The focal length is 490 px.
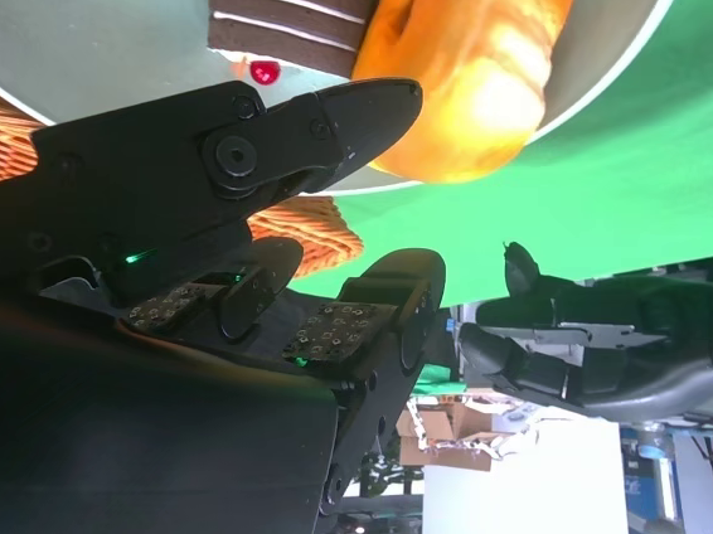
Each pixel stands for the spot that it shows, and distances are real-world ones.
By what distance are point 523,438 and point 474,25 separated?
2239 millimetres

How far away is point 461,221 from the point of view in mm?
487

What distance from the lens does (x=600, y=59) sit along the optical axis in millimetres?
161

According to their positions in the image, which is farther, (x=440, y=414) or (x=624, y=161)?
(x=440, y=414)

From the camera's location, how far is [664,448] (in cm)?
228.4

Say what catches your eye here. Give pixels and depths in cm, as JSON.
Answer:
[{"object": "bread", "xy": [478, 66], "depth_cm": 15.7}]

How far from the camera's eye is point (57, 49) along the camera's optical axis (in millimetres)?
176

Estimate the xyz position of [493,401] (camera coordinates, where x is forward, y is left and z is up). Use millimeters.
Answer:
(2031, -562, -553)

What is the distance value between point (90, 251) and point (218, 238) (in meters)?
0.02

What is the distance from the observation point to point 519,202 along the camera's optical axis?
17.41 inches

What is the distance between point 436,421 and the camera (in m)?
2.19

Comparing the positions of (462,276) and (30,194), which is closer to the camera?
(30,194)

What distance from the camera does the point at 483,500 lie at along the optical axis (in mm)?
2277

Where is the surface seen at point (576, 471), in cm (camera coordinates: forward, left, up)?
(199.6, -89.2, -83.2)

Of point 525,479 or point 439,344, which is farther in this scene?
point 525,479

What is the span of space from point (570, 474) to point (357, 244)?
2086 mm

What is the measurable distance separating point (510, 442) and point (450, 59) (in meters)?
2.24

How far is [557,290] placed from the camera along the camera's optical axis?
0.28 meters
